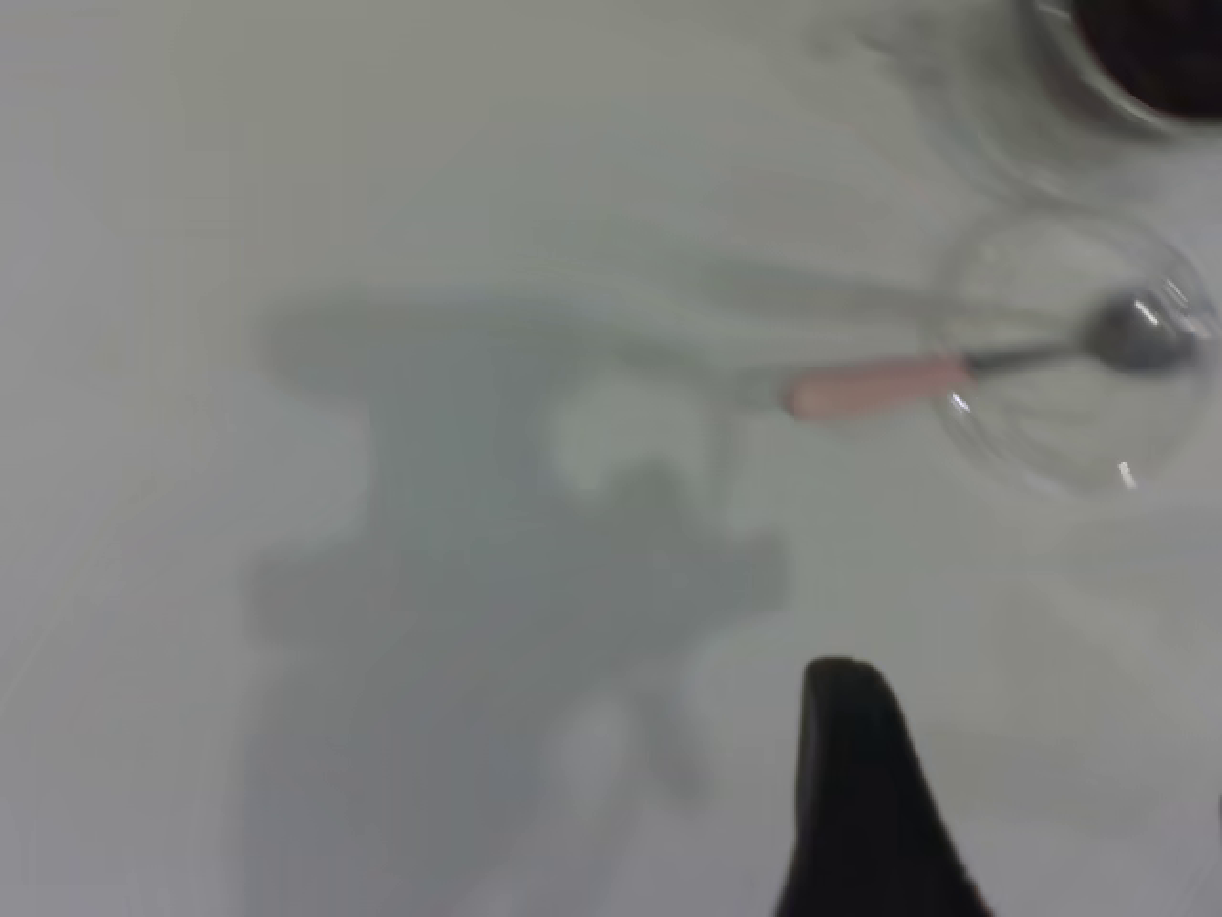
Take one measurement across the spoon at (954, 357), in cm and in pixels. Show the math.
True size ≈ 12.4 cm
Opposite edges: (792, 380), (1185, 326)
Apparent size = sqrt((1185 - 792)^2 + (380 - 326)^2) = 397 px
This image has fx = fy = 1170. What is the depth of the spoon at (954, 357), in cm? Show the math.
Distance = focal length * true size / apparent size = 1170 * 12.4 / 397 = 36.5 cm
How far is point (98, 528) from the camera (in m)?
0.334
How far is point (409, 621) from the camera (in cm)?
34.4
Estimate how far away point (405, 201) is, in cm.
34.2
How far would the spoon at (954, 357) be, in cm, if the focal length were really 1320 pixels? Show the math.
Distance = focal length * true size / apparent size = 1320 * 12.4 / 397 = 41.2 cm
